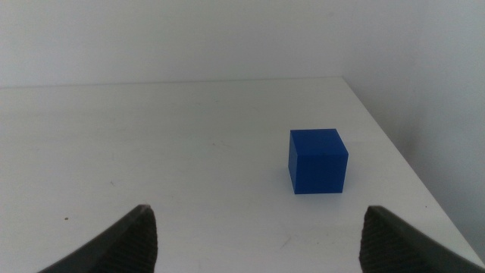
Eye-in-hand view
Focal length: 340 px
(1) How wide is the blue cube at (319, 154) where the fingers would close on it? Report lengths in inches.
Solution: The blue cube at (319, 154): about 2.5 in.
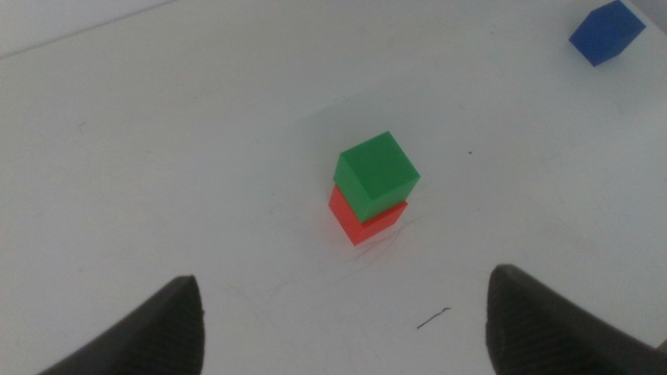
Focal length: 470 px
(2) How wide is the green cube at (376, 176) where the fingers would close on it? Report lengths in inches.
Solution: The green cube at (376, 176): about 2.5 in.
